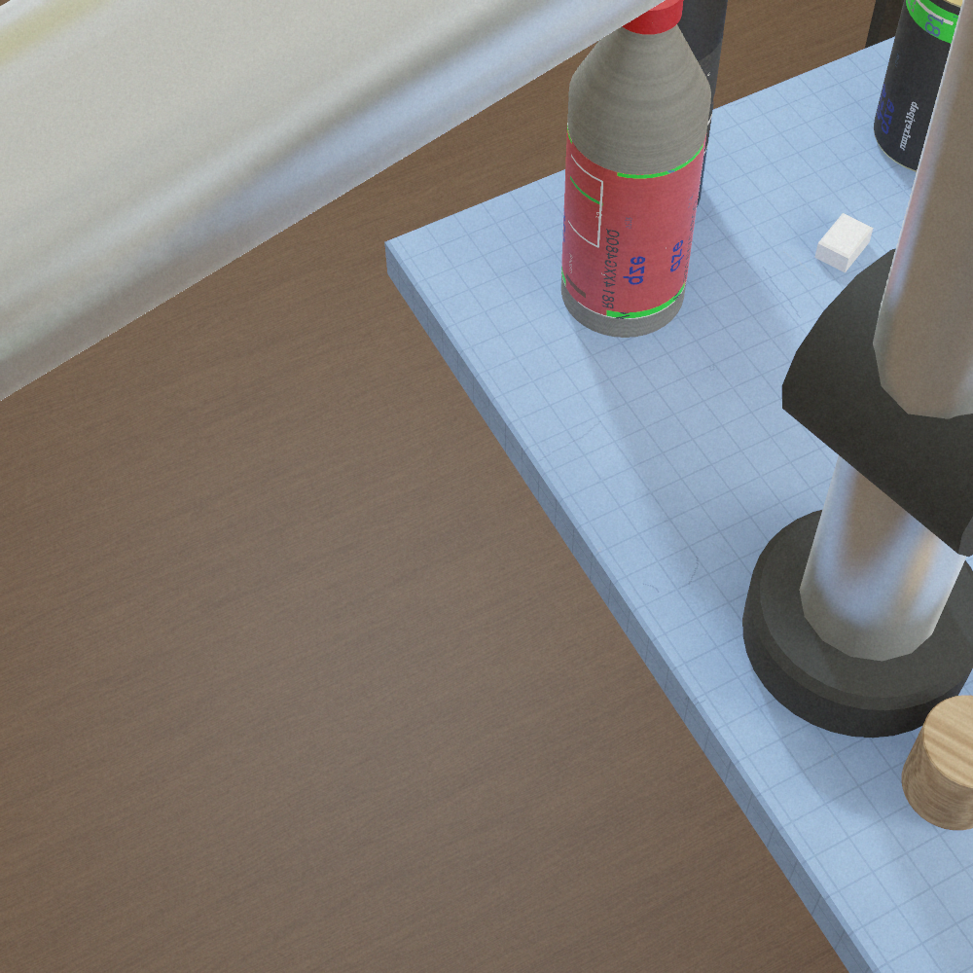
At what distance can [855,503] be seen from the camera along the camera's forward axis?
633mm

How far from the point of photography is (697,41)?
0.788 meters

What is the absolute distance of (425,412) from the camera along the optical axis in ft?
6.425

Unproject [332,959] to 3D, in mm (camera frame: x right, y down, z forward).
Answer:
(-148, 456, 1599)

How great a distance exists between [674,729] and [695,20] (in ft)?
3.498

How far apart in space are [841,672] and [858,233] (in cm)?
27.3

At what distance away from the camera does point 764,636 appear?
28.31 inches

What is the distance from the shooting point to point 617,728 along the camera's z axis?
1.730 metres

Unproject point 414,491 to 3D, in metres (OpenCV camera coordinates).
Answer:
(-0.082, 0.006, 1.896)

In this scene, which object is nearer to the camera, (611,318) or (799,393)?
(799,393)

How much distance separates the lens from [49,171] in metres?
0.279

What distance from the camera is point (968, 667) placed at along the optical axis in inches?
27.96

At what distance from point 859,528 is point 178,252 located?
402 millimetres

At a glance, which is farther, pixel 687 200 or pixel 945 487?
pixel 687 200

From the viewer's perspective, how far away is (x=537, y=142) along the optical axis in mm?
2200

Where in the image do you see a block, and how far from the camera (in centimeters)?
(844,242), 86.9 centimeters

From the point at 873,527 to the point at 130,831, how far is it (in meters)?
1.203

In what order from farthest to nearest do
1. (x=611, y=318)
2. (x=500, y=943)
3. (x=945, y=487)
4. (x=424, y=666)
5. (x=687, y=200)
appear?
(x=424, y=666) > (x=500, y=943) > (x=611, y=318) > (x=687, y=200) > (x=945, y=487)
